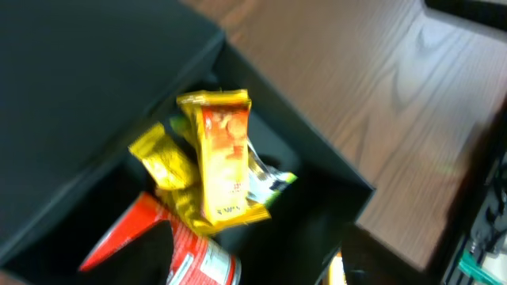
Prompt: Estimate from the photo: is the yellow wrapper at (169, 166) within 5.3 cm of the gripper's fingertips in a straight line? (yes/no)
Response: No.

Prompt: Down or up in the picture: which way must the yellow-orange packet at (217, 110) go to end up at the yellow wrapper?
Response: Down.

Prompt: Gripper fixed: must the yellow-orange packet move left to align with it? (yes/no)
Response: No.

